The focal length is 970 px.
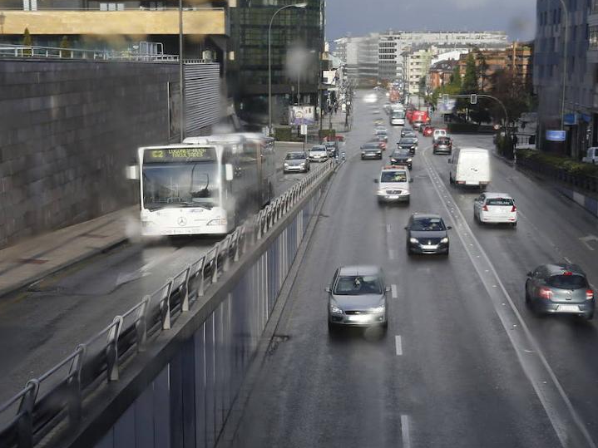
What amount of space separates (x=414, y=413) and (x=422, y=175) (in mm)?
52517

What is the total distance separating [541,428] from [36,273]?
12.5 m

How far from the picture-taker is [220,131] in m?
70.2

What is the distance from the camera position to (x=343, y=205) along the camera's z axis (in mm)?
51313

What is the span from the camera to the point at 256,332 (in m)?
23.7

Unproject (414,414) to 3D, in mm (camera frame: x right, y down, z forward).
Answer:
(2229, 3672, 18607)

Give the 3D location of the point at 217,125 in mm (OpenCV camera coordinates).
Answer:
(-5858, -7102, 69814)

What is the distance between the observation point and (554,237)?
41.1 metres

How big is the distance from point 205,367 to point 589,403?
7919 millimetres

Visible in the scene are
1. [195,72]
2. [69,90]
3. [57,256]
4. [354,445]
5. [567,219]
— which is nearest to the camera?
[354,445]

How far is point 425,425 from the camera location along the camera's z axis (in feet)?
58.8

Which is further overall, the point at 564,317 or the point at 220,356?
the point at 564,317

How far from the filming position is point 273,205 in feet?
96.8

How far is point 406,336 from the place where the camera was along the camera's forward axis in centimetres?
2468

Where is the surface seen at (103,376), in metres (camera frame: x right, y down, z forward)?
(-2.21, 1.72, 10.90)

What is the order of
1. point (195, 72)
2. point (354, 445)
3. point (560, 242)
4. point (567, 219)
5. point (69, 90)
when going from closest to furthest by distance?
1. point (354, 445)
2. point (69, 90)
3. point (560, 242)
4. point (567, 219)
5. point (195, 72)

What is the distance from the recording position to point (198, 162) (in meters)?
27.6

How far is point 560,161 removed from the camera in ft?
216

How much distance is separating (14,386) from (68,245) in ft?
52.9

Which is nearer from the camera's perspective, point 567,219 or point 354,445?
point 354,445

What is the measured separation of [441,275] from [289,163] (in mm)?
37184

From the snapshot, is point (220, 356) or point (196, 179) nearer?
point (220, 356)

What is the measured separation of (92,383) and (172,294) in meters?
4.22
